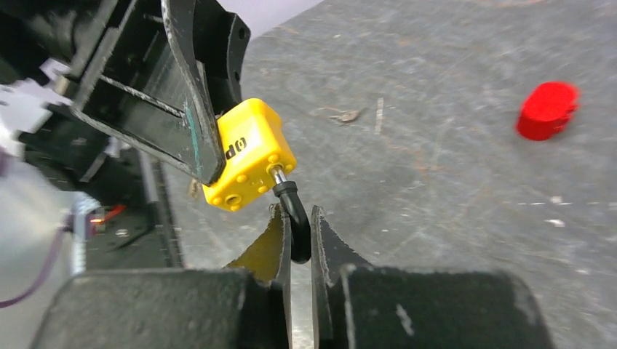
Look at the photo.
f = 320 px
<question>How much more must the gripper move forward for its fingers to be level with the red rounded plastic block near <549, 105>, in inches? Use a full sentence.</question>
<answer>The red rounded plastic block near <549, 105> lies ahead of the gripper tips, along the gripper axis, by 7.1 in.</answer>
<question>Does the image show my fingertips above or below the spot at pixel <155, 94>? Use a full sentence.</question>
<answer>In the image, the fingertips are below the spot at pixel <155, 94>.</answer>
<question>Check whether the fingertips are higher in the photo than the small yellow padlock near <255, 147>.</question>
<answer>No.</answer>
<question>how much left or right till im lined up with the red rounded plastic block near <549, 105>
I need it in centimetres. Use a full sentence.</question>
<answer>The arm's lateral step to align the jaws with the red rounded plastic block near <549, 105> is 25.4 cm to the right.</answer>
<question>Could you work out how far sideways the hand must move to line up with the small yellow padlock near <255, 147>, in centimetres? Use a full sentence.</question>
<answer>For the fingers to line up with the small yellow padlock near <255, 147>, the hand should shift 2.2 cm to the left.</answer>
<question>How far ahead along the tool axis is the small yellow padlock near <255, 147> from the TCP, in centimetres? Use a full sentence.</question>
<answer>Depth-wise, along the approach, the small yellow padlock near <255, 147> lies in front of the fingers by 1.7 cm.</answer>
